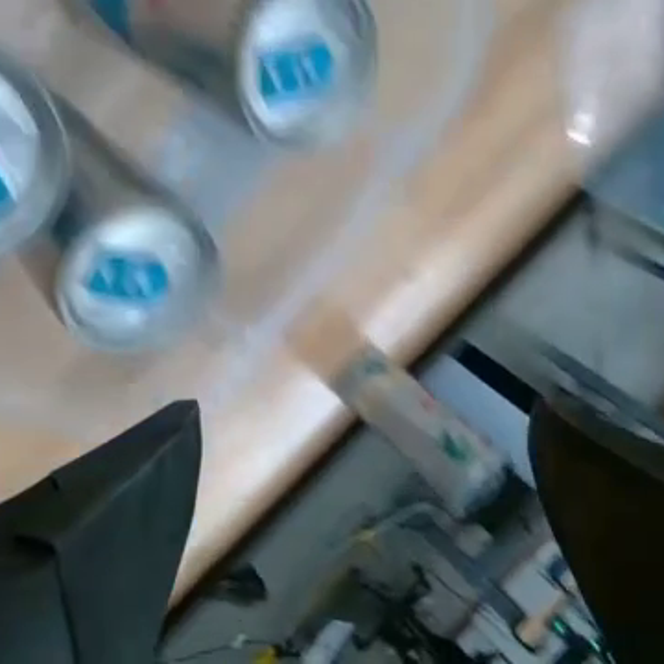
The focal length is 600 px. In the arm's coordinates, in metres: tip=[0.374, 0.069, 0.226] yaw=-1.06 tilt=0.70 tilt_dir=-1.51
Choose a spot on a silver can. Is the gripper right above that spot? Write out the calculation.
Silver can: at (128, 270)
Where the gripper would land: (143, 233)
Offset right in the picture ≈ -0.008 m
Offset up in the picture ≈ -0.009 m
Picture right, in the arm's axes = (cos(yaw), sin(yaw)) = (cos(-1.06), sin(-1.06)) = (0.489, -0.872)
Picture up, in the arm's axes = (-sin(yaw), cos(yaw)) = (0.872, 0.489)
Move = offset right · picture right + offset up · picture up = -0.008 · (0.489, -0.872) + (-0.009) · (0.872, 0.489) = (-0.012, 0.003) m
New position = tip + move = (0.374, 0.069) + (-0.012, 0.003) = (0.362, 0.072) m
Distance to move = √((-0.012)² + 0.003²) = 0.012 m
Lined up (within 0.02 m)? 0.012 < 0.02, so yes
